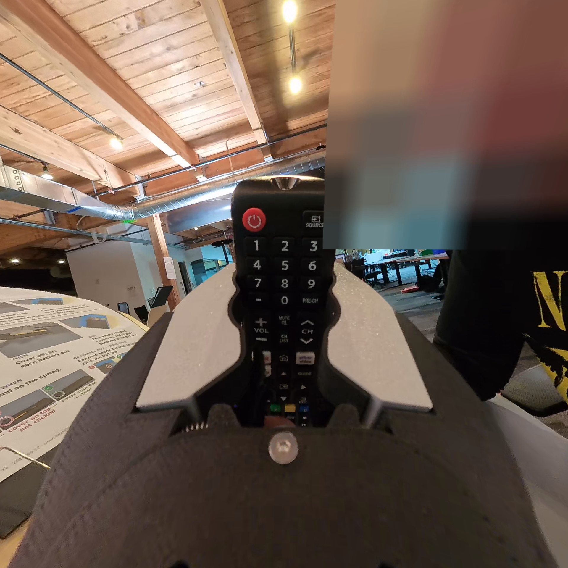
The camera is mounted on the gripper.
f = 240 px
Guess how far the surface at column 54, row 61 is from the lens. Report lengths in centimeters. Roughly 184.3 centimeters from the viewpoint.
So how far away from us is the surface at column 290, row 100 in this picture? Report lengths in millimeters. 3378 millimeters from the camera.
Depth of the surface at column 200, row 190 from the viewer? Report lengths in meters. I'd estimate 3.973 meters.
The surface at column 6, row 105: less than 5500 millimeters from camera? Yes.
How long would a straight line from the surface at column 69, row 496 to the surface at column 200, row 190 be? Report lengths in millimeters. Close to 4455 millimeters.
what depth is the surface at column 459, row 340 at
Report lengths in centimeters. That's 38.4 centimeters.
